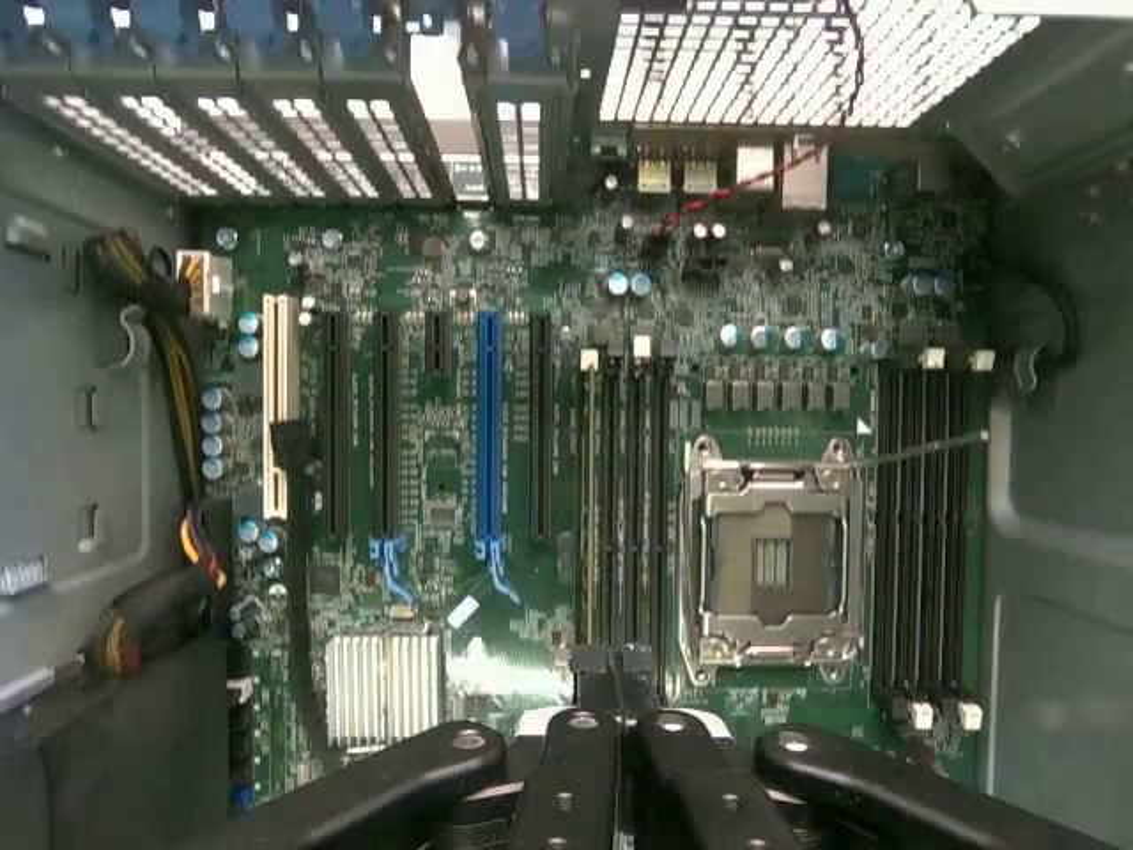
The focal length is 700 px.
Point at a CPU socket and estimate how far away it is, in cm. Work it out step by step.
Location: (769, 553)
Endpoints: (770, 461), (770, 664)
Size in pixels = 664 − 461 = 203 px
Physical size ≈ 8.3 cm
Distance = focal length × physical size / size in pixels = 700 × 8.3 / 203 = 28.6 cm
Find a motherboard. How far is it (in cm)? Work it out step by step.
Location: (599, 425)
Endpoints: (233, 503), (981, 484)
Size in pixels = √((981 − 233)² + (503 − 484)²) = 748 px
Physical size ≈ 30.8 cm
Distance = focal length × physical size / size in pixels = 700 × 30.8 / 748 = 28.8 cm
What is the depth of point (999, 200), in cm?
28.1
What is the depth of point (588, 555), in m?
0.28
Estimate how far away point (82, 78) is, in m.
0.17
